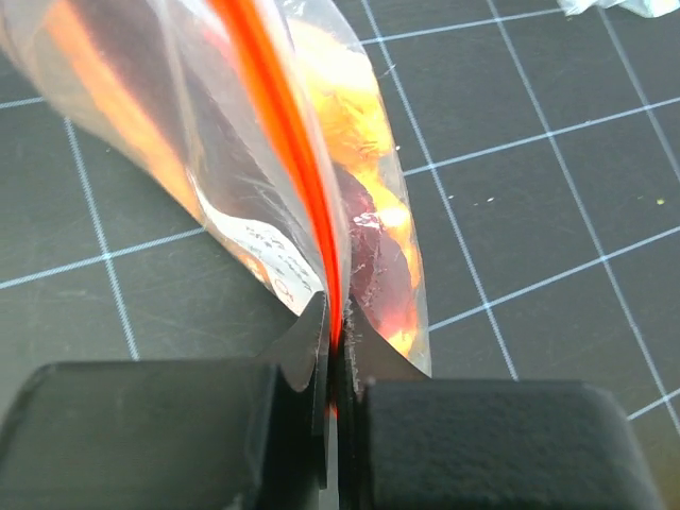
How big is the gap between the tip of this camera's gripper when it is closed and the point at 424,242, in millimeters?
146

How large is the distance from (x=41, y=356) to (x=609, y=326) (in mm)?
363

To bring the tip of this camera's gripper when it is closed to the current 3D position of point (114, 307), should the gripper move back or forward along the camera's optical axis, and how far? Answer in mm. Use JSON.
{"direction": "forward", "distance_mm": 82}

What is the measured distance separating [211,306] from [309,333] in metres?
0.156

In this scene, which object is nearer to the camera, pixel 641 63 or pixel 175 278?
pixel 175 278

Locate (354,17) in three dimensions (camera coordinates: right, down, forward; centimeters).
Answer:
(0.9, -17.5, 30.6)

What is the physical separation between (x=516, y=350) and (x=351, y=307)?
199 mm

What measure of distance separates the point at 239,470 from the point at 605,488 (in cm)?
3.0

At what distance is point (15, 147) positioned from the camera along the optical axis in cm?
23.7

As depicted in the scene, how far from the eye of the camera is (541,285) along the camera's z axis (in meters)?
0.294

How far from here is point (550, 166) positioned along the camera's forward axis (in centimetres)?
31.7

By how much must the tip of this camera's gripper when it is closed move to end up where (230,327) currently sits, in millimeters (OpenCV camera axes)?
(-62, 25, 93)

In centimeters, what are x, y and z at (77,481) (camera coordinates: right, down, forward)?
(-1.8, 1.6, 2.9)

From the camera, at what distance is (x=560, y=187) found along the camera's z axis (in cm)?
31.4

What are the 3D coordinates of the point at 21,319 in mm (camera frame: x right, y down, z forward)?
(-171, 35, 220)

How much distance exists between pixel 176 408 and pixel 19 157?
275 millimetres

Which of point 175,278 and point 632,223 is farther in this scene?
point 632,223

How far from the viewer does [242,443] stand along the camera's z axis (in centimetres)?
4.0

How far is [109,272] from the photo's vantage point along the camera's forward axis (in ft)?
0.769

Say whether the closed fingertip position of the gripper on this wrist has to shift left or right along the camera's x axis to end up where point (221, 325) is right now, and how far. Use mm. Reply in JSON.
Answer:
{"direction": "left", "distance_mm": 67}

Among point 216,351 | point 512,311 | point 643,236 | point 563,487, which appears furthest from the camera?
point 643,236

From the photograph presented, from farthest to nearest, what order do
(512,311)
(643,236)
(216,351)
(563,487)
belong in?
(643,236) → (512,311) → (216,351) → (563,487)

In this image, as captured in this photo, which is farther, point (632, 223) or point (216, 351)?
point (632, 223)

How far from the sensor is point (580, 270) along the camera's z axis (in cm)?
30.3

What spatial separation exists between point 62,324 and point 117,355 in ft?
0.111

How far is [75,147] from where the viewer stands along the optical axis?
0.244m

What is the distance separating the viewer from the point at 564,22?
35.0 cm
